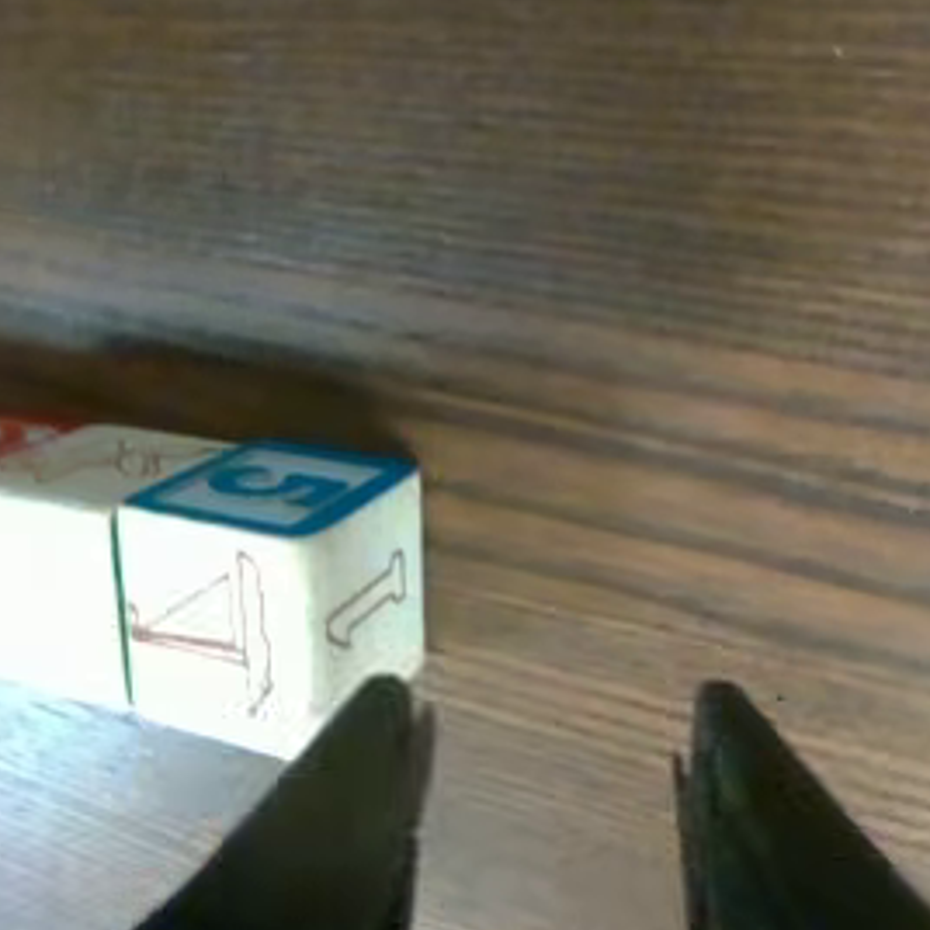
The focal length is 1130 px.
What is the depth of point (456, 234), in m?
0.153
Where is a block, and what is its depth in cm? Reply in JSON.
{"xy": [265, 539], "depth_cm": 13.6}
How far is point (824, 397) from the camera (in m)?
0.137
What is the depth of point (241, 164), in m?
0.165
